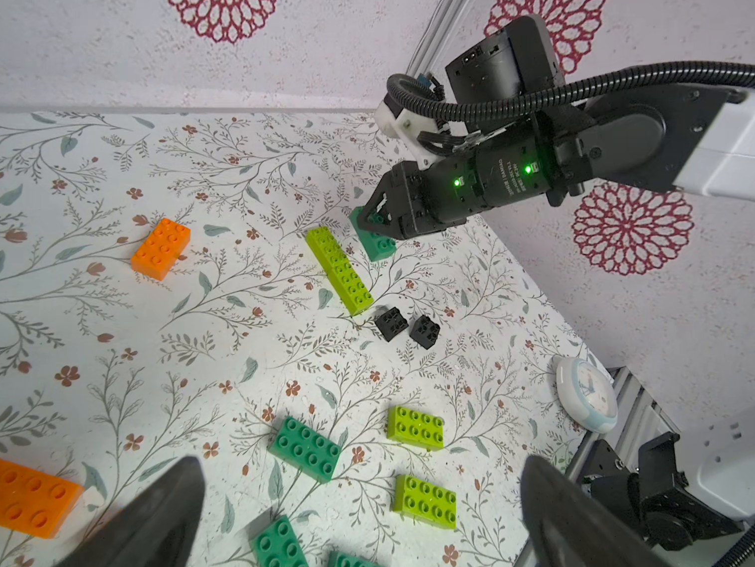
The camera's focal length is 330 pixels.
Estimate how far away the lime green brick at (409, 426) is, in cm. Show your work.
Actual size ≈ 6.8 cm
Edge pixels: (388, 421), (443, 436)
Size in the image = √((443 − 388)² + (436 − 421)²) = 57 px
Depth = focal length × actual size ÷ size in the image = 330 × 6.8 ÷ 57 = 39.4 cm
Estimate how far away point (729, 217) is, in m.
0.50
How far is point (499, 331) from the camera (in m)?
0.55
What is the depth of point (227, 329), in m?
0.37
